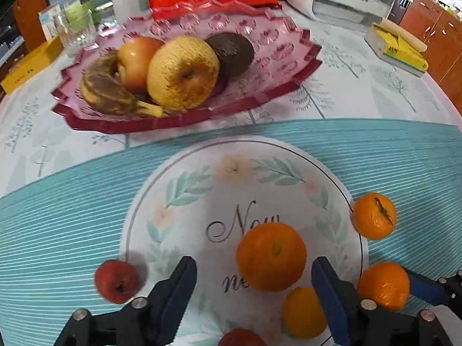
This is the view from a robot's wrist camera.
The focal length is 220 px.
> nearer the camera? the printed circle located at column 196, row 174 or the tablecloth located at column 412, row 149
That's the printed circle.
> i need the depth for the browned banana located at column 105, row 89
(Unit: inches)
Depth: 5.1 inches.
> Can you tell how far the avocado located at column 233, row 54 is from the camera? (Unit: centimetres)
Approximately 17.7 centimetres.
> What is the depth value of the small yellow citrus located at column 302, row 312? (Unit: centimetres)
Roughly 12.3 centimetres from the viewpoint.
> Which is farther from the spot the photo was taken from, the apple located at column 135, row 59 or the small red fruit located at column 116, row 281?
The apple is the more distant one.
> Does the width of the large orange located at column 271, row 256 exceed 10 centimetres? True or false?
False.
